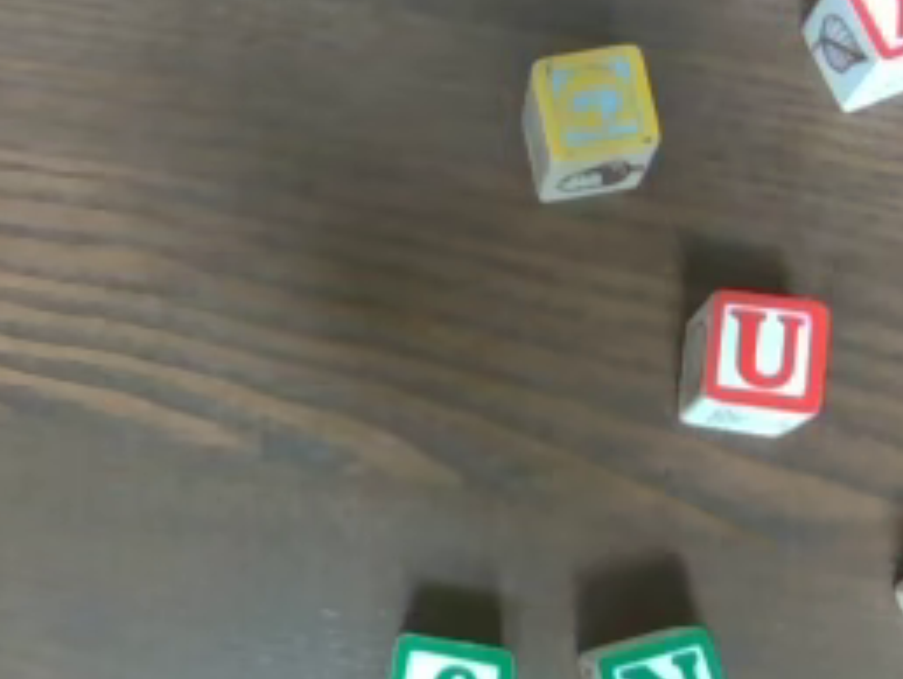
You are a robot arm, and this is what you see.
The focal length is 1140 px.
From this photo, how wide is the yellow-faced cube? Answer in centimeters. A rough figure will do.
3
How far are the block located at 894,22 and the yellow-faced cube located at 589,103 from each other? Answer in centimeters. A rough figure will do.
9
